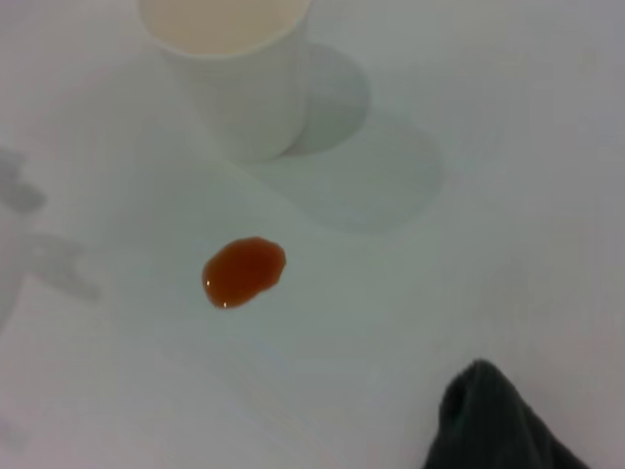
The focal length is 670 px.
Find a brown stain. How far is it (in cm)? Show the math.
Position in the image: (245, 269)
Edge pixels: (206, 292), (279, 247)
Apparent size = sqrt((279 - 206)**2 + (292 - 247)**2) = 86 px
True size ~ 4.0 cm
Depth = focal length * true size / apparent size = 670 * 4.0 / 86 = 31.2 cm
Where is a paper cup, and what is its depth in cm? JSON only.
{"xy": [237, 85], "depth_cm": 27.6}
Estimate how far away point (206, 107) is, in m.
0.298
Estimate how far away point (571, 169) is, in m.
0.316
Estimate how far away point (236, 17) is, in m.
0.301
